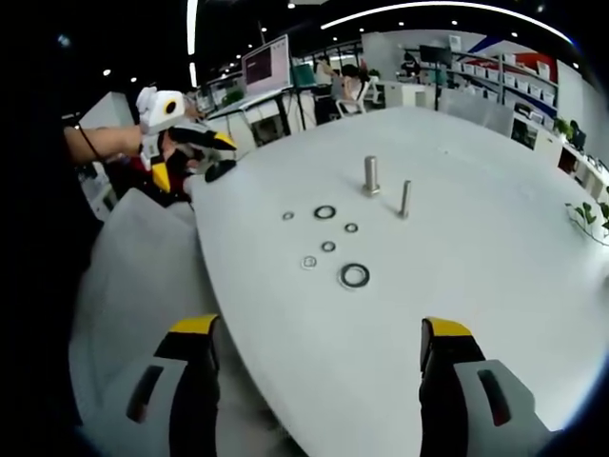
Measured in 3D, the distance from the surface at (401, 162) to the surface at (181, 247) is 466 millimeters.
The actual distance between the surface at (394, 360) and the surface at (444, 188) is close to 304 millimeters.
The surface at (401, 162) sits 395 millimeters from the camera.
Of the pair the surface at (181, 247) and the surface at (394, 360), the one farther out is the surface at (181, 247).
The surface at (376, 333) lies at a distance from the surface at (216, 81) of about 4840 millimeters.
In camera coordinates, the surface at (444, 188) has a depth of 306 millimeters.
